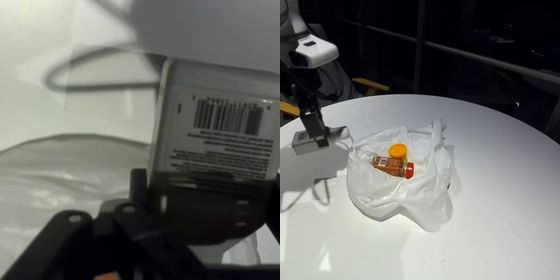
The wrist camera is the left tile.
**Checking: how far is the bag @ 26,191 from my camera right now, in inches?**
12 inches

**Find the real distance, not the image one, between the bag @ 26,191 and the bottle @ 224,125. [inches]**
9 inches

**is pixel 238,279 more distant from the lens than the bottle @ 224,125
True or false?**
false

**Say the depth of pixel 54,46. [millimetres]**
247 millimetres

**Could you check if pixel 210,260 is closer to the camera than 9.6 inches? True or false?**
true

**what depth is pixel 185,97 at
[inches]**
5 inches

